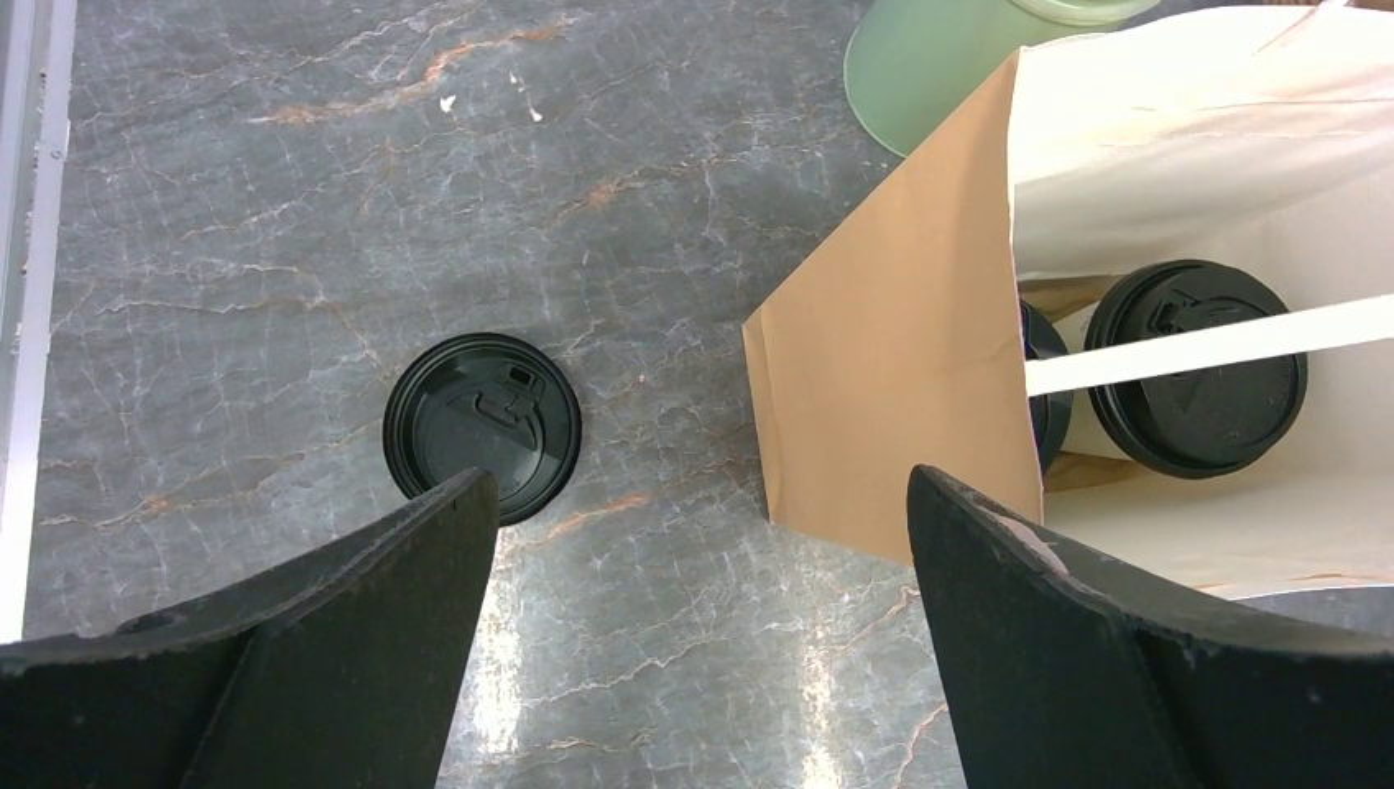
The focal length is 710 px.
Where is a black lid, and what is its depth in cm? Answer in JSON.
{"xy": [480, 403], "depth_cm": 34.5}
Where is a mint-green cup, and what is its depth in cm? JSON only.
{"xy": [926, 48], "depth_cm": 34.6}
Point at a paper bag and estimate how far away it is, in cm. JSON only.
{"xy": [1182, 138], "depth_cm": 19.7}
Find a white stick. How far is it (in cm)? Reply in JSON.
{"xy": [1357, 321], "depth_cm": 16.7}
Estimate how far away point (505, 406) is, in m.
0.346
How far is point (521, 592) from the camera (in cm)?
36.4
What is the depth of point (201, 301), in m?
0.356
